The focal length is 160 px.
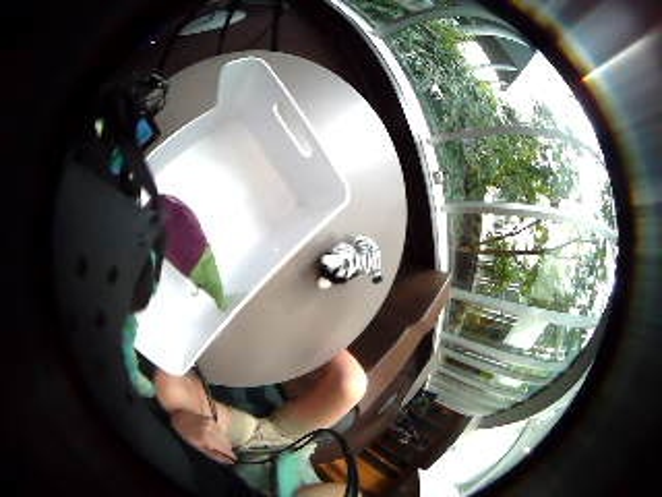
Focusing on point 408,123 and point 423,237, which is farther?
point 423,237

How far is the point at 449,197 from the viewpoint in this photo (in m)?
1.335

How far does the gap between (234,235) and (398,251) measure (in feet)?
1.718

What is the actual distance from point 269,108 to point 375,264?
1.207 ft

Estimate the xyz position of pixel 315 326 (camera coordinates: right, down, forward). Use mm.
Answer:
(-54, 231, 380)

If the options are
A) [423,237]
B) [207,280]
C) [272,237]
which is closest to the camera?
[207,280]

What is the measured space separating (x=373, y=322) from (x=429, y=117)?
5.884 ft

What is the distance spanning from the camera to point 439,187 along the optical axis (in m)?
1.247

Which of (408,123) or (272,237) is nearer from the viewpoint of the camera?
(272,237)

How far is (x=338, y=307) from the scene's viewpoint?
0.419 metres

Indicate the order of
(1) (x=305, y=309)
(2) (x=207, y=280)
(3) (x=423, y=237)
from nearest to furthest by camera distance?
(2) (x=207, y=280)
(1) (x=305, y=309)
(3) (x=423, y=237)

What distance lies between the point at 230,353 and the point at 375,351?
2.674 feet

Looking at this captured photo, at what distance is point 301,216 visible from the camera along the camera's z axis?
0.254 meters

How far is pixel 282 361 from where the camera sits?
0.327 m

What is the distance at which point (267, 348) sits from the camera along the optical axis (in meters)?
0.304

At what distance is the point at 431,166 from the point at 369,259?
4.118 feet

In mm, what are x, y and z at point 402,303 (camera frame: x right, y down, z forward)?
(498, 480, 1065)

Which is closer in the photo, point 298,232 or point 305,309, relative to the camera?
point 298,232

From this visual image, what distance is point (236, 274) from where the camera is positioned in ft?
0.690

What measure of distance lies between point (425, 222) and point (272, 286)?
1.314 metres

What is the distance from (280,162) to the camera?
25.5 cm

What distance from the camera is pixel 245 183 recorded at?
25.1 centimetres

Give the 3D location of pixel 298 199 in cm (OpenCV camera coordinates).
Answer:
(-7.6, -8.1, 31.0)
